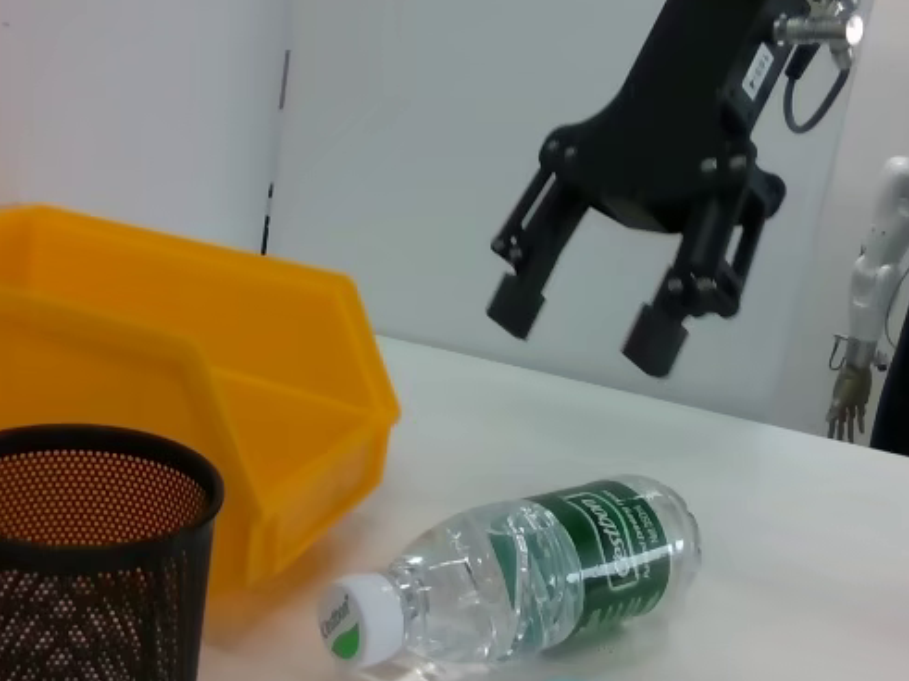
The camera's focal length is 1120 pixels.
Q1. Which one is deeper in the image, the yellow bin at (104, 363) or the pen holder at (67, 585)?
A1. The yellow bin

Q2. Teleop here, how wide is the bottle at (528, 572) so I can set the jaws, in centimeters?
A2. 6.0 cm

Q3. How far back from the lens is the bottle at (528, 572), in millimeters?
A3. 431 mm

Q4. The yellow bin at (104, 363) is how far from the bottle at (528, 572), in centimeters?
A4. 18.0 cm

